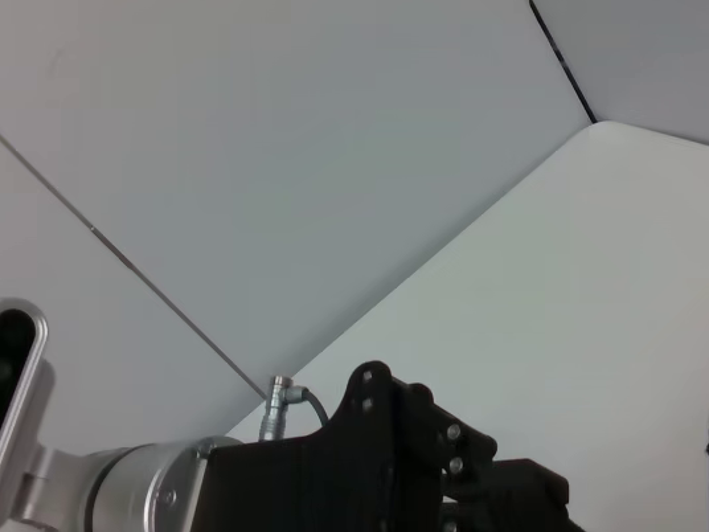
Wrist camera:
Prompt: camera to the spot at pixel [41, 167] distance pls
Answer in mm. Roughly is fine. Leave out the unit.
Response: 599

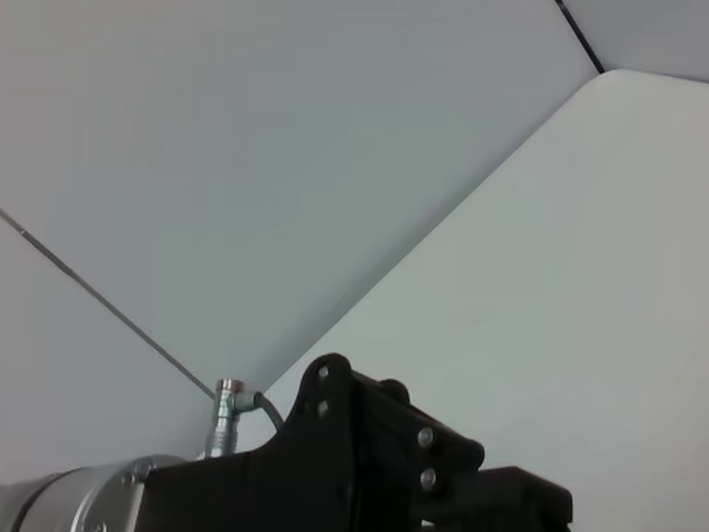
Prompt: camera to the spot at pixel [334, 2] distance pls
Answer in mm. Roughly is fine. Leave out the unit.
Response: 647

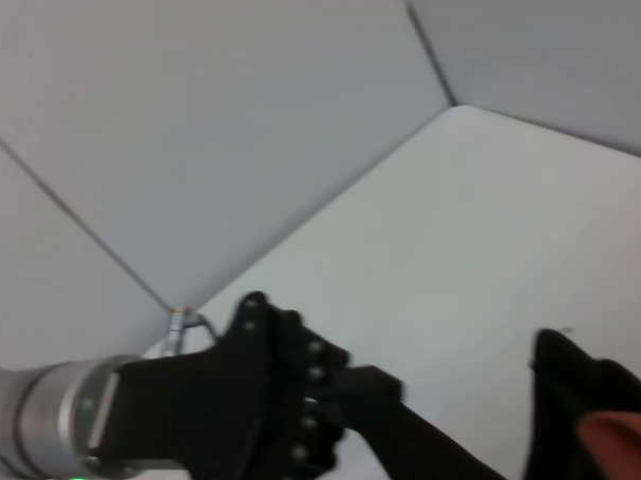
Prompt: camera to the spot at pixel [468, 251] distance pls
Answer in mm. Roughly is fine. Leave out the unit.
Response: 542

